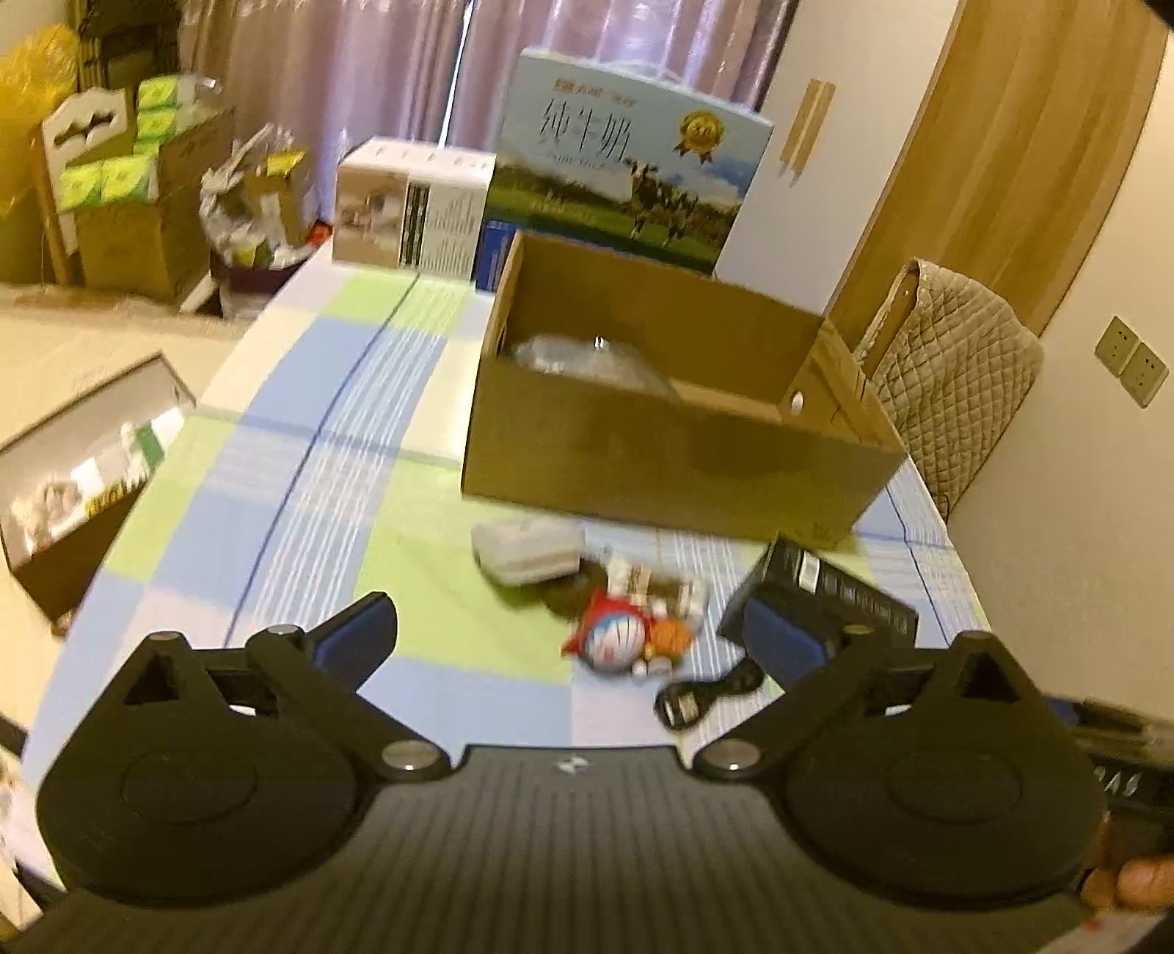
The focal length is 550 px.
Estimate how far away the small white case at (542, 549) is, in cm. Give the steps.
Actual size ≈ 6.9 cm
Edges: (477, 558), (584, 544)
Size in pixels = √((584 − 477)² + (558 − 544)²) = 108 px
Depth = focal length × actual size / size in pixels = 550 × 6.9 / 108 = 35.1 cm
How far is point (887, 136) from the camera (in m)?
0.66
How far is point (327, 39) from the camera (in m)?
1.11
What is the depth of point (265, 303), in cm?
101.8
